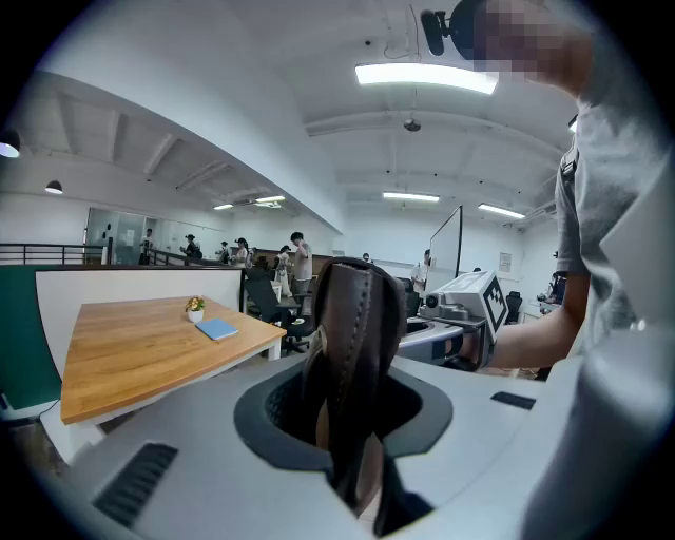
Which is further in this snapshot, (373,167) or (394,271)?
(394,271)

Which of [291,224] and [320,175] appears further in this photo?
[291,224]

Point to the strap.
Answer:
[353,338]

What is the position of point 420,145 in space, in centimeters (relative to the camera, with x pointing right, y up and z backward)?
(147.0, 223.3, -221.2)

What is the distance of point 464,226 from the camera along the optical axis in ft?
12.265

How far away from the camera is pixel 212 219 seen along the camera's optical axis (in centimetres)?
576.5

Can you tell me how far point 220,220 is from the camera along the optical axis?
605.5cm

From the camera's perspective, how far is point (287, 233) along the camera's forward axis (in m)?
5.490

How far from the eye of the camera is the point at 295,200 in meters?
2.523

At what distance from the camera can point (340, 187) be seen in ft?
13.113

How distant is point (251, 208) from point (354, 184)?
179.67 inches

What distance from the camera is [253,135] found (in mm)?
1426

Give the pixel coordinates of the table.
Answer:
(127, 353)

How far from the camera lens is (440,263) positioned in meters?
1.399

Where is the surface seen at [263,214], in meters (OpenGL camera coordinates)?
(-2.929, 2.198, -5.760)

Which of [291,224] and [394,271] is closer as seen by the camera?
[394,271]

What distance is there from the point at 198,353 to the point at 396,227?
4.794 m

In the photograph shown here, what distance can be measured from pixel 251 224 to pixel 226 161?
510.1 cm

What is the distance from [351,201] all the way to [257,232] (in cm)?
380.8
